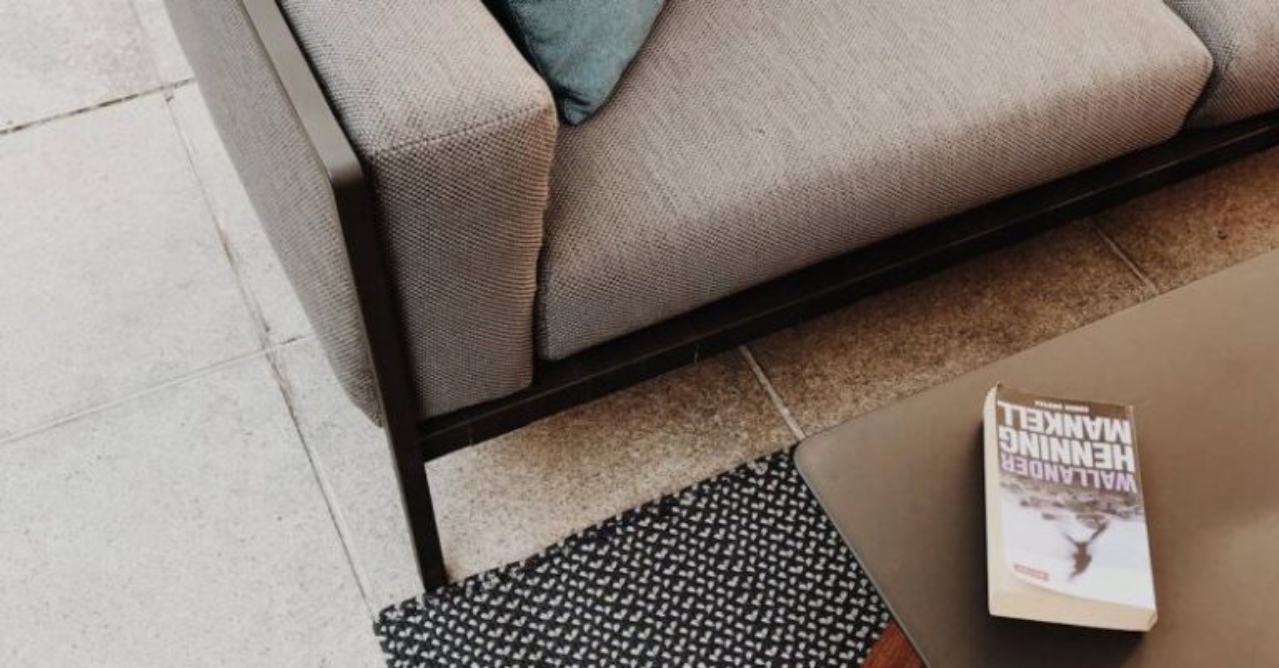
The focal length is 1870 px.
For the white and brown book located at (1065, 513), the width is 0.13 m.
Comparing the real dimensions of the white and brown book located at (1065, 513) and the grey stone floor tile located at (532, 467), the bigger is the grey stone floor tile.
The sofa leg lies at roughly 1.86 m from the camera.
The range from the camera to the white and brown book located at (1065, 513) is 1.58 m.
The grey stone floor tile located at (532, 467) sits 2.06 m from the camera.
